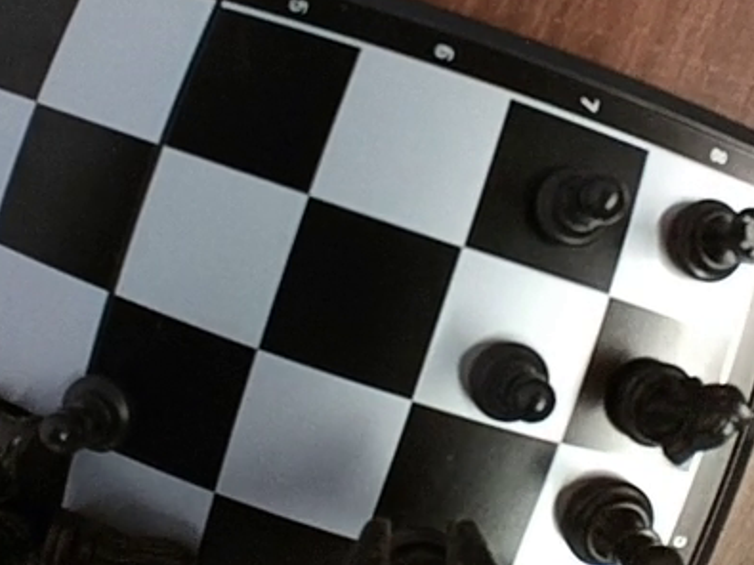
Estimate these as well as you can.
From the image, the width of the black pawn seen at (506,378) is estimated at 1.5 cm.
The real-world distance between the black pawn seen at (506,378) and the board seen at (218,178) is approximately 6.8 cm.
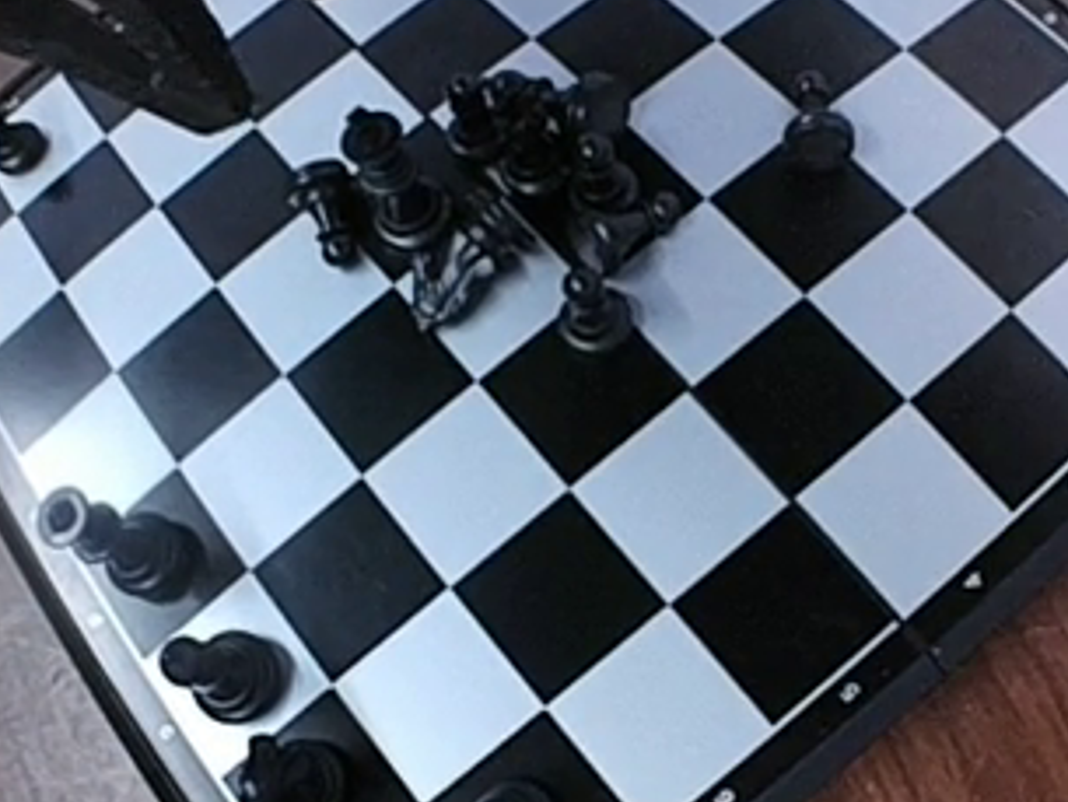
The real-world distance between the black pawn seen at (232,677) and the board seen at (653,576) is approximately 8.8 cm.
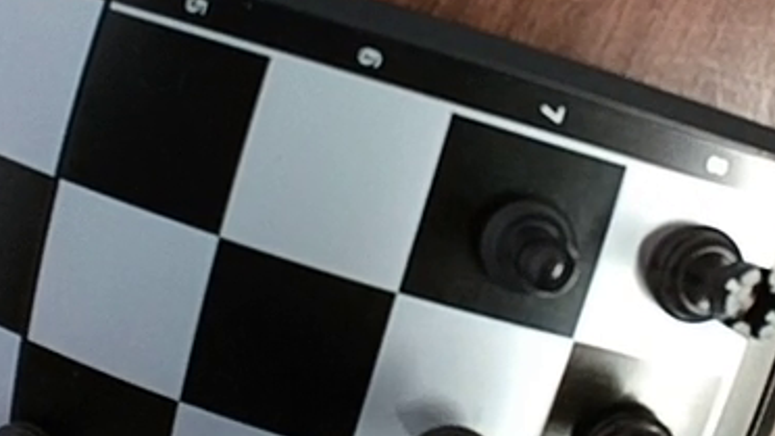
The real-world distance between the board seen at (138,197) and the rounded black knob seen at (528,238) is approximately 6.6 cm.
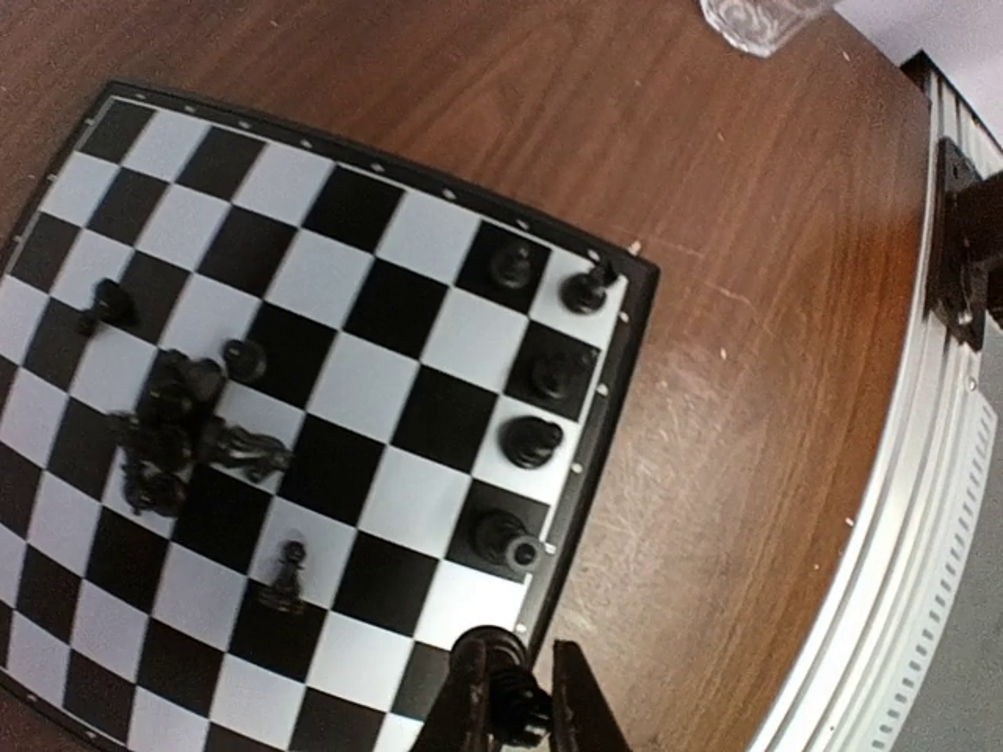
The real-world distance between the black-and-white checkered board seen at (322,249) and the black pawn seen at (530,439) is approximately 10.5 cm.
